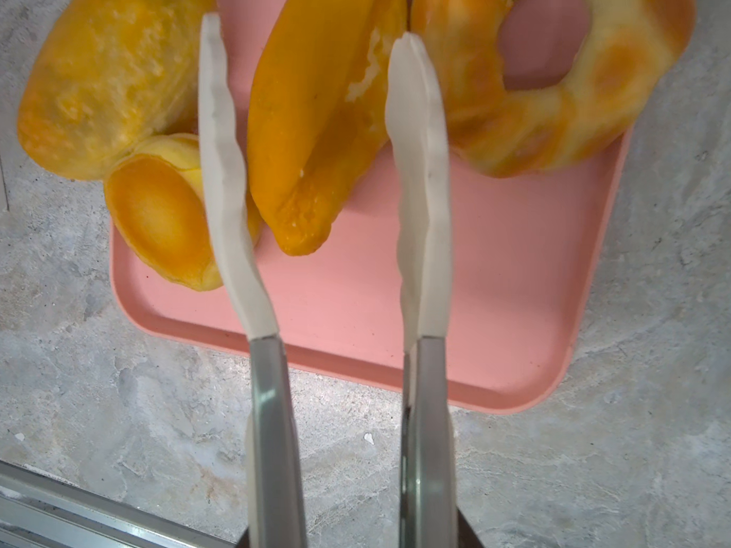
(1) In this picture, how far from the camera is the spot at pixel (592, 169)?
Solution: The spot at pixel (592, 169) lies at roughly 7.1 inches from the camera.
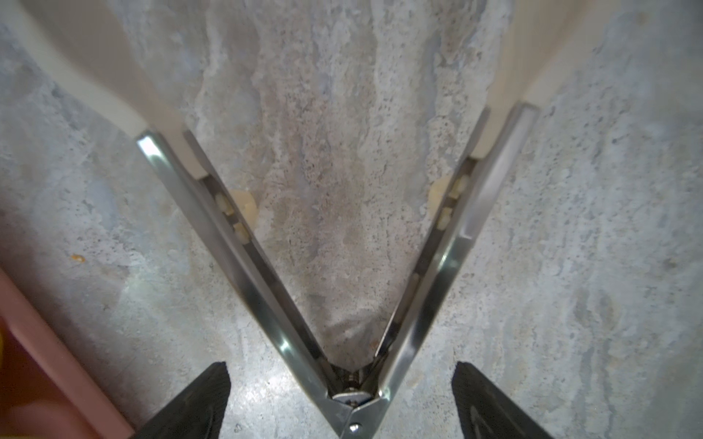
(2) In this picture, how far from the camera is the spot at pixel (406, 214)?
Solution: The spot at pixel (406, 214) lies at roughly 4.3 inches from the camera.
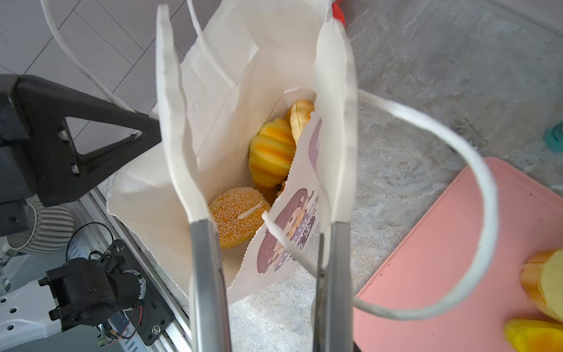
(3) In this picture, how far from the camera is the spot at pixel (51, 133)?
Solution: The spot at pixel (51, 133) lies at roughly 5.7 inches from the camera.
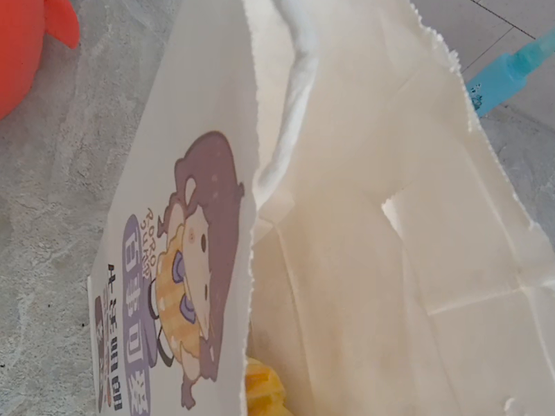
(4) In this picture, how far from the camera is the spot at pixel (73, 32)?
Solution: The spot at pixel (73, 32) lies at roughly 15.2 inches from the camera.
